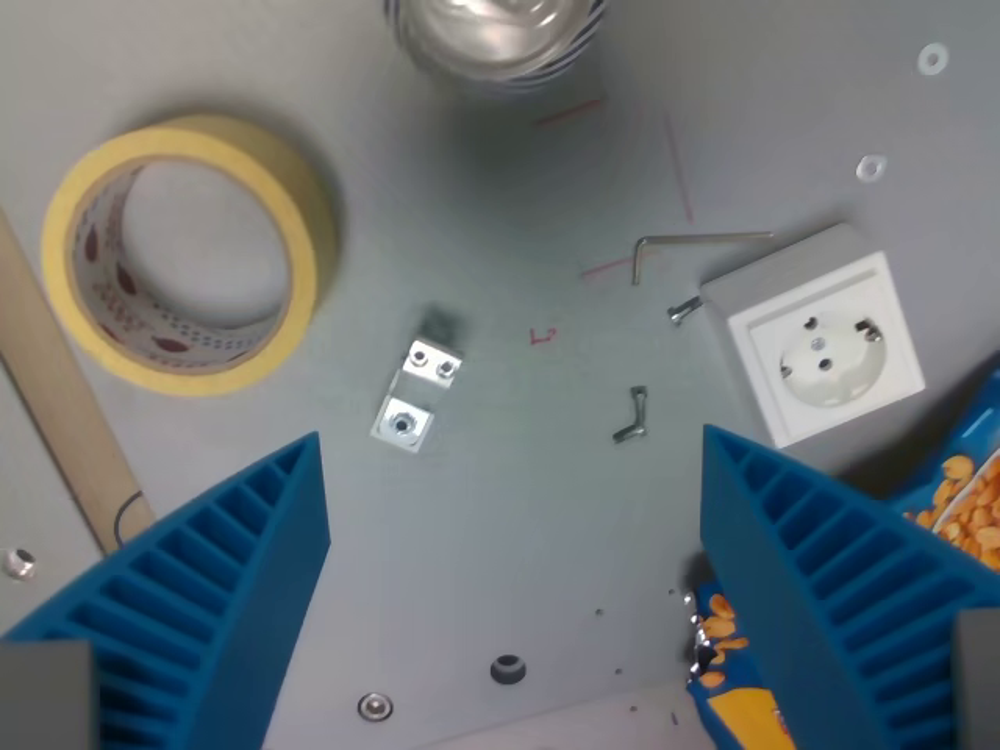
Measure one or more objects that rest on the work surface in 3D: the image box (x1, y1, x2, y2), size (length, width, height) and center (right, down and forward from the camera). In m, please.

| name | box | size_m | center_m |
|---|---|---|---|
| yellow masking tape roll | [42, 116, 336, 395] | [0.101, 0.096, 0.052] | [-0.116, -0.048, 0.374] |
| white power socket | [702, 225, 925, 447] | [0.064, 0.062, 0.052] | [0.125, -0.018, 0.390] |
| metal bracket | [370, 338, 462, 453] | [0.052, 0.022, 0.031] | [-0.036, 0.005, 0.407] |

